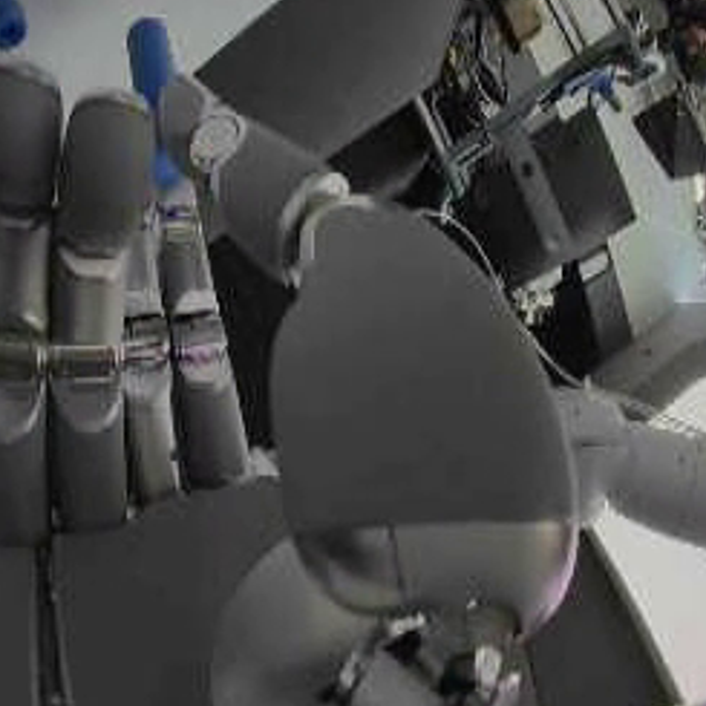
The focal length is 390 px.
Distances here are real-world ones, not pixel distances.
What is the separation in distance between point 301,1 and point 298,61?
73mm

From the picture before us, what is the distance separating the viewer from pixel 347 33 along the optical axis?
26.7cm

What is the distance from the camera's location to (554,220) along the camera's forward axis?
1.078 m

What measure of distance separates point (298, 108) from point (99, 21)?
266 mm

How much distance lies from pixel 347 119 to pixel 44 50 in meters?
0.432

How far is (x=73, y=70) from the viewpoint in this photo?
0.121m

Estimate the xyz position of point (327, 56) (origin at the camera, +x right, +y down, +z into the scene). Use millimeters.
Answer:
(-13, -197, 285)

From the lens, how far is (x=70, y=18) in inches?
3.77

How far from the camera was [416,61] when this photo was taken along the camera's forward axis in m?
0.424

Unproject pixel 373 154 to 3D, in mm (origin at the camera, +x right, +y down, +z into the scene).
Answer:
(89, -557, 1314)

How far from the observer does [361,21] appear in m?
0.263

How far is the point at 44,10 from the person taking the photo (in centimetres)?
8.3

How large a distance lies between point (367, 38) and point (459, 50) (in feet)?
3.495

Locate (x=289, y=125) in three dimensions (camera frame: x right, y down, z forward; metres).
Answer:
(-0.062, -0.195, 0.382)

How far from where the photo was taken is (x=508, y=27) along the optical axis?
0.992 m

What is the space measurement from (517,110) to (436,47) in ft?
2.324

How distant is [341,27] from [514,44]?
105.7 cm

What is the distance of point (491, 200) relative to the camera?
1198mm
